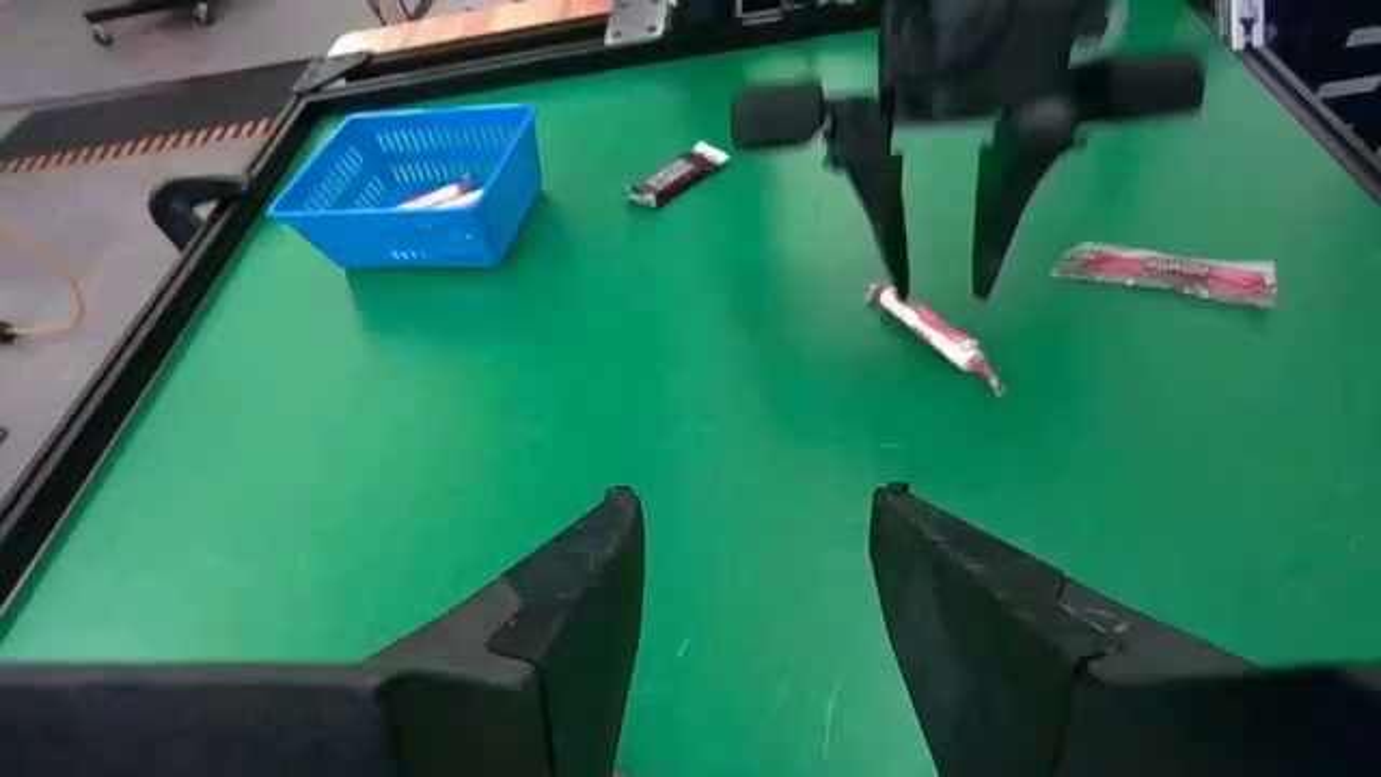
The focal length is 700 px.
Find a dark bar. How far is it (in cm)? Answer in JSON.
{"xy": [680, 175], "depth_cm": 45.7}
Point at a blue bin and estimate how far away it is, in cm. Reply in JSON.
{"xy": [411, 184], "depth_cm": 51.5}
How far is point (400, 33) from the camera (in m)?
0.682
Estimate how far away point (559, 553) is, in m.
0.082
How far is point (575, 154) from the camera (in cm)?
51.0
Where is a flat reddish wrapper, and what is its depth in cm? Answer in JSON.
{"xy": [1168, 273], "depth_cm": 34.4}
